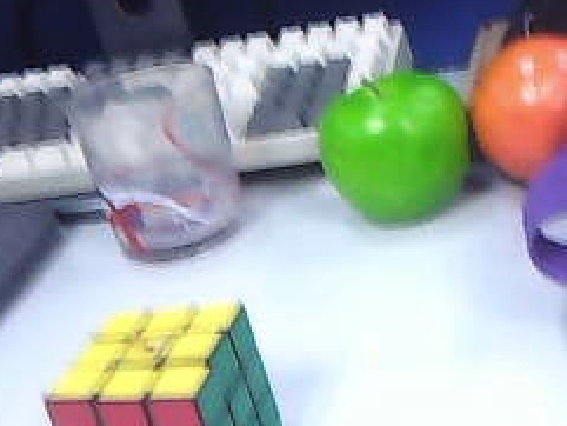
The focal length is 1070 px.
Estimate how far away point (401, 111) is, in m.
0.529
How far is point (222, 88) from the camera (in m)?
0.674
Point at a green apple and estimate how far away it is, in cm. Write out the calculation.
Pixel: (396, 156)
Opposite edges: (320, 154), (468, 140)
Apparent size = sqrt((468 - 320)^2 + (154 - 140)^2) = 149 px
True size: about 7.5 cm
Depth = focal length * true size / apparent size = 1070 * 7.5 / 149 = 53.9 cm
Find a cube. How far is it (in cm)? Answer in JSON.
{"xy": [161, 408], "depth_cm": 35.2}
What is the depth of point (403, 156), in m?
0.527
